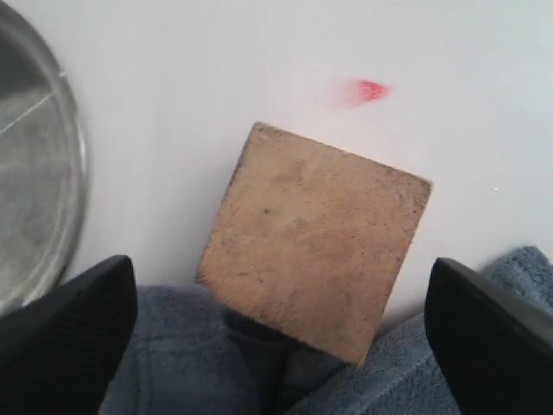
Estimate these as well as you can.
- wrist-cam vertical offset from the gripper's centerline to the towel @ x=196, y=358: 0.05 metres down.
- the towel @ x=196, y=358 offset from fingertips along pointing direction: 0.03 metres.
- the towel @ x=196, y=358 horizontal side vs hand: Left.
